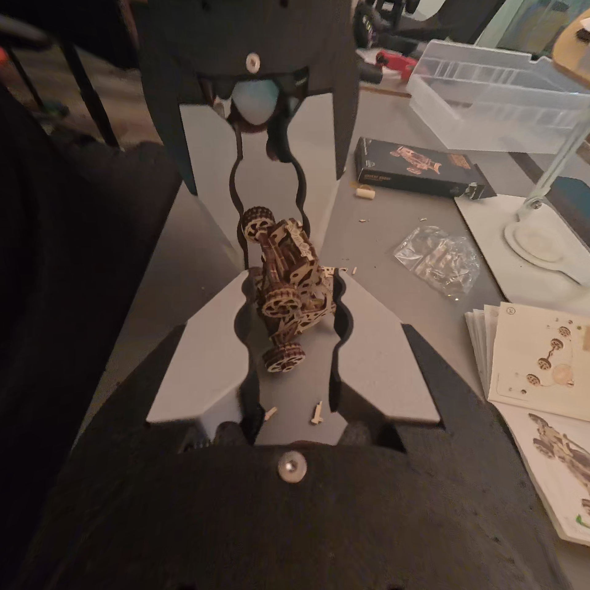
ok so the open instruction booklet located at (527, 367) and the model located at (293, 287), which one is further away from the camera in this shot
open instruction booklet
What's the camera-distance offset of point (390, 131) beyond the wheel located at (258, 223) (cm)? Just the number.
32.3
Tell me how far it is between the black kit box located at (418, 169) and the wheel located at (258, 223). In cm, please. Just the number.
32.2
